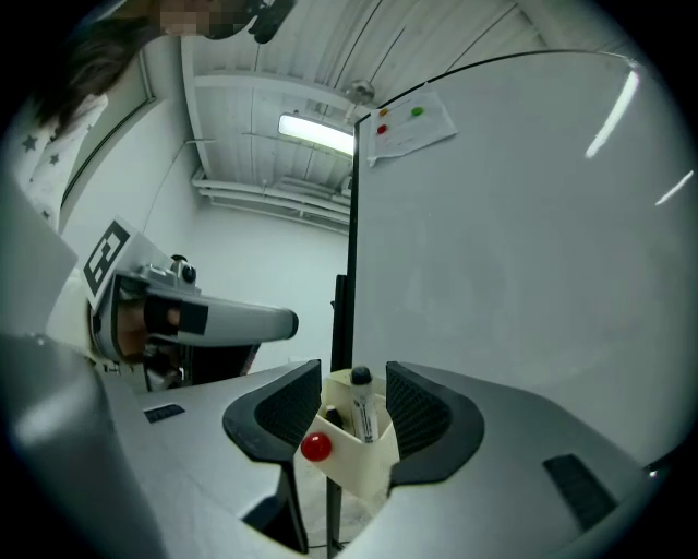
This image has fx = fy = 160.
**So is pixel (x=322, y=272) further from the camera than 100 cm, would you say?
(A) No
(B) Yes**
B

